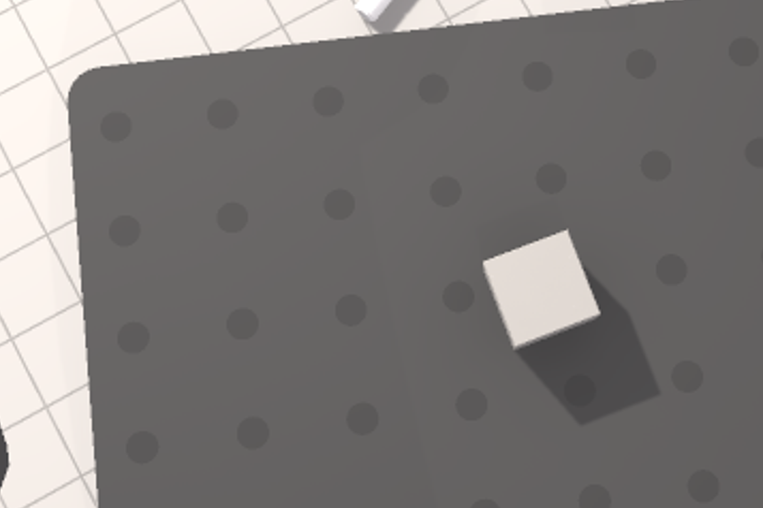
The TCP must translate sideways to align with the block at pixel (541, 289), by 0.020 metres to the right.
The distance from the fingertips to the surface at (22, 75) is 0.301 metres.
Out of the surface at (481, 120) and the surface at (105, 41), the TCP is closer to the surface at (481, 120).
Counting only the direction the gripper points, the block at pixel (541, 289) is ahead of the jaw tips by 0.182 metres.
